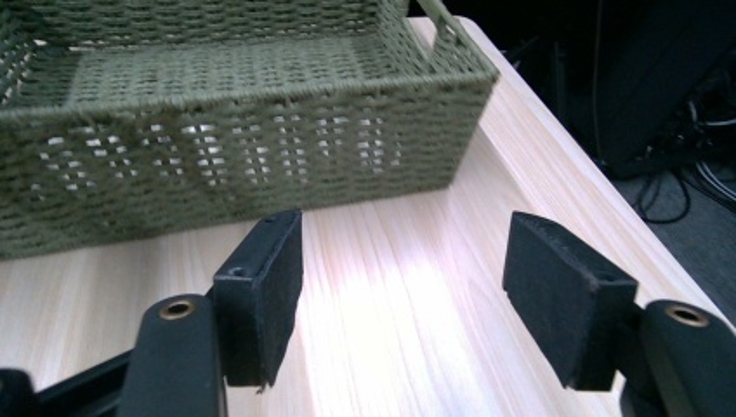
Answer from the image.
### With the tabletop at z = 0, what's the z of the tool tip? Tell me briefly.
The fingertips are 15.9 cm off the tabletop.

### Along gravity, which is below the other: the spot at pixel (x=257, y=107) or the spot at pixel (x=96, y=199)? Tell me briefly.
The one that's lower is the spot at pixel (x=96, y=199).

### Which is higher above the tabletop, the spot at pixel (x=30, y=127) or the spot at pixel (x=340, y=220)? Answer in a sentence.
Of the spot at pixel (x=30, y=127) and the spot at pixel (x=340, y=220), the spot at pixel (x=30, y=127) is higher.

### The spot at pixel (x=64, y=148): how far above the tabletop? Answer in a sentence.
Measured up from the tabletop, the spot at pixel (x=64, y=148) is at 9.3 cm.

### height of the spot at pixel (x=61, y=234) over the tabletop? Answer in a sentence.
Relative to the tabletop, the height of the spot at pixel (x=61, y=234) is 2.0 cm.

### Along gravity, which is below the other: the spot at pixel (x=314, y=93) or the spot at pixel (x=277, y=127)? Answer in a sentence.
Of the spot at pixel (x=314, y=93) and the spot at pixel (x=277, y=127), the spot at pixel (x=277, y=127) is lower.

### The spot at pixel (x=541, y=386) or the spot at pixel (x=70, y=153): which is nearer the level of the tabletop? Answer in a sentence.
Of the spot at pixel (x=541, y=386) and the spot at pixel (x=70, y=153), the spot at pixel (x=541, y=386) is lower.

